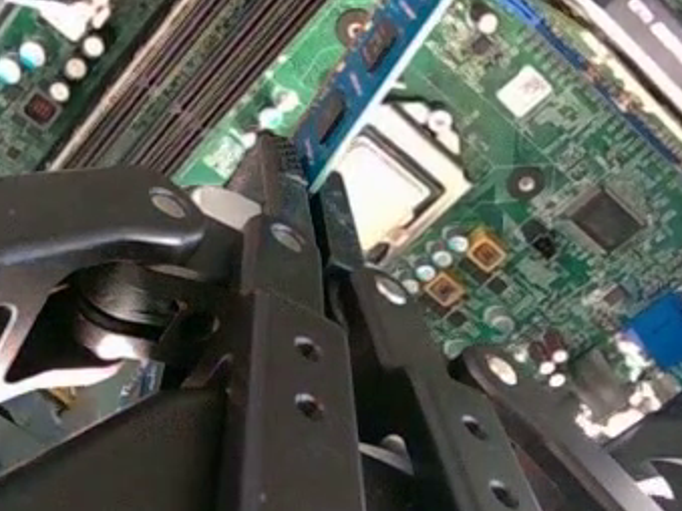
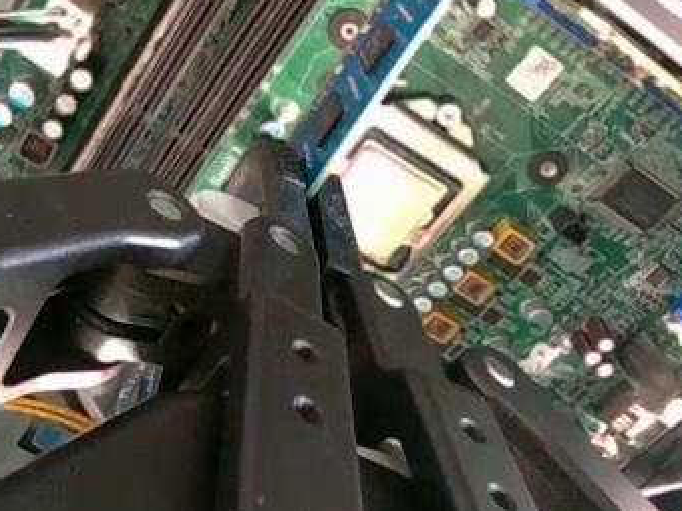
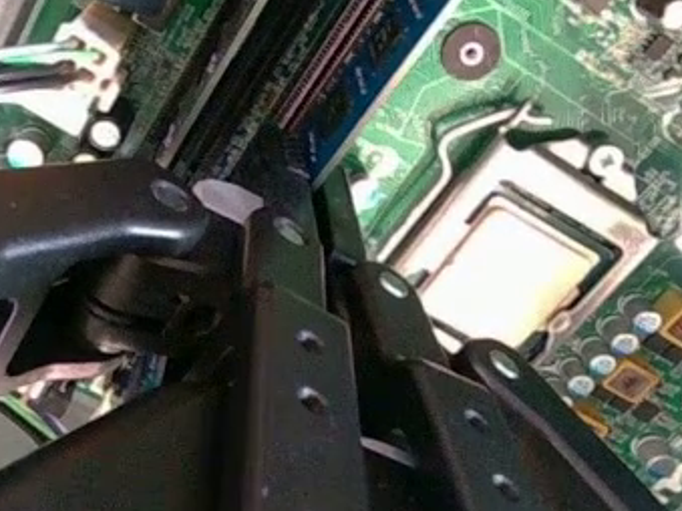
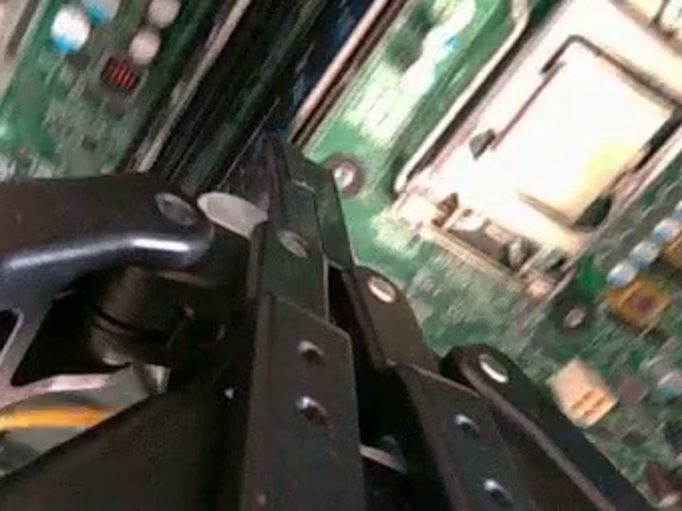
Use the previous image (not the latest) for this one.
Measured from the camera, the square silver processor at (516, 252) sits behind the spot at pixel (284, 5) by 4 cm.
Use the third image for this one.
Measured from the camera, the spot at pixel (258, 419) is 8 cm away.
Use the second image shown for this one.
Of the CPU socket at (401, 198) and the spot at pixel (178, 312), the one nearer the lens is the spot at pixel (178, 312).
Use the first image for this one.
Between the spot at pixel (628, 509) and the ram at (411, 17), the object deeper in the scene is the ram at (411, 17).
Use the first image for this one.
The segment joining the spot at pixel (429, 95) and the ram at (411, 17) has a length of 9 cm.
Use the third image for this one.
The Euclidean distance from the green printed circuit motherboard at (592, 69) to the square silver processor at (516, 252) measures 4 cm.
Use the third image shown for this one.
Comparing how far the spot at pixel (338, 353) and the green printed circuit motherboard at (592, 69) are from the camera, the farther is the green printed circuit motherboard at (592, 69).
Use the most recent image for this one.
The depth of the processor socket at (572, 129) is 19 cm.
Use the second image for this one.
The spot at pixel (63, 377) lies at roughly 11 cm from the camera.
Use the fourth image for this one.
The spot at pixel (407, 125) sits 19 cm from the camera.
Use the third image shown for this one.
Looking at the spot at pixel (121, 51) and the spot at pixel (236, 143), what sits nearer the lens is the spot at pixel (121, 51).
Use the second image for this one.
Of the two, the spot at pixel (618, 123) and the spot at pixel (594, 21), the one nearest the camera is the spot at pixel (594, 21).
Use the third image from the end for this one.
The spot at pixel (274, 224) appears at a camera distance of 13 cm.
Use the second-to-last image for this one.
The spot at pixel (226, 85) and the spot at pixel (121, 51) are 2 cm apart.
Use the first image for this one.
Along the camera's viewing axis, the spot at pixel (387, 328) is 12 cm out.
